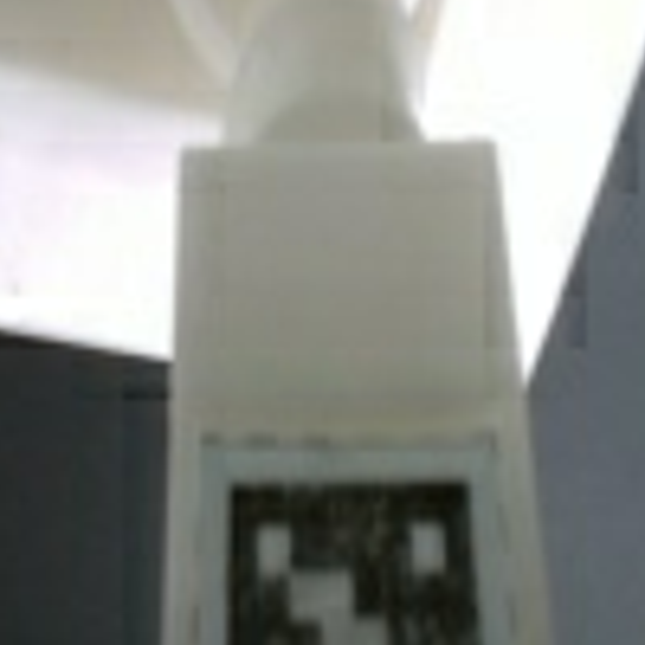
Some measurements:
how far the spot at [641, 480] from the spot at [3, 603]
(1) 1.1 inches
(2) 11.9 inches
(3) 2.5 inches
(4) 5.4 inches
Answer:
(4)
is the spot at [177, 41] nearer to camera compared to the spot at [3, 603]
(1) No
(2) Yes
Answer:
(2)
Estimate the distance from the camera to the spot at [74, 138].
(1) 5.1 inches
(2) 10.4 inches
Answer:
(1)
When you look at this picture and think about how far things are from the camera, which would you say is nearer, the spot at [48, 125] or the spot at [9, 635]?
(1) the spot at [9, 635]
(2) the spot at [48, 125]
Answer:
(2)
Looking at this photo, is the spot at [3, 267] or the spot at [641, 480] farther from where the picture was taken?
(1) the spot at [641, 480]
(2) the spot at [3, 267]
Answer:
(1)
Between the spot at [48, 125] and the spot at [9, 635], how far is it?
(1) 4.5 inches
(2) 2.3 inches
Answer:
(1)
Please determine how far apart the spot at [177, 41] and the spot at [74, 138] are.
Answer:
0.6 inches
